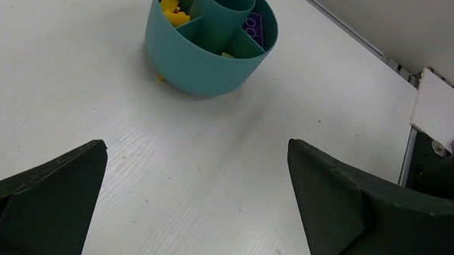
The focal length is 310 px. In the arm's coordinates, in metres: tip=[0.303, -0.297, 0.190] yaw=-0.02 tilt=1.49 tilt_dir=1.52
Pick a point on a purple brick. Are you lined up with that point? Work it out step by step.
Purple brick: pixel (253, 26)
Where the gripper would land if it went straight down: (138, 229)
Gap right in the picture ≈ 0.107 m
Gap up in the picture ≈ 0.243 m
Picture right, in the arm's axes = (cos(yaw), sin(yaw)) = (cos(-0.02), sin(-0.02)) = (1.000, -0.020)
Picture up, in the arm's axes = (-sin(yaw), cos(yaw)) = (0.020, 1.000)
Move = gap right · picture right + gap up · picture up = 0.107 · (1.000, -0.020) + 0.243 · (0.020, 1.000) = (0.112, 0.241) m
Target = tip + move = (0.303, -0.297) + (0.112, 0.241) = (0.415, -0.056) m
Length of the move = √(0.112² + 0.241²) = 0.266 m
Lined up (within 0.02 m)? 0.266 ≥ 0.02, so no
